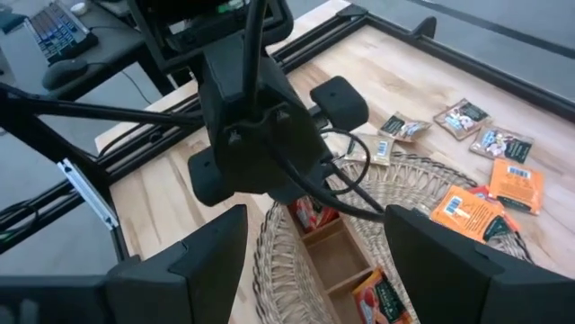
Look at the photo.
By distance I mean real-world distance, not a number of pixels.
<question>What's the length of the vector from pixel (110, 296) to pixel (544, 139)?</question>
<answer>0.609 m</answer>
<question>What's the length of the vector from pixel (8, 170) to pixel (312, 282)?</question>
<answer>2.630 m</answer>
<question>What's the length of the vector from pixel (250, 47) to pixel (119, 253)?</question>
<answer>0.522 m</answer>
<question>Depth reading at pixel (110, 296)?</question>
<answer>0.038 m</answer>
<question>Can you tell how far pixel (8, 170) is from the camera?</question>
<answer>2.069 m</answer>
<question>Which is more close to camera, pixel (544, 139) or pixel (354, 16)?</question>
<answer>Pixel (544, 139)</answer>
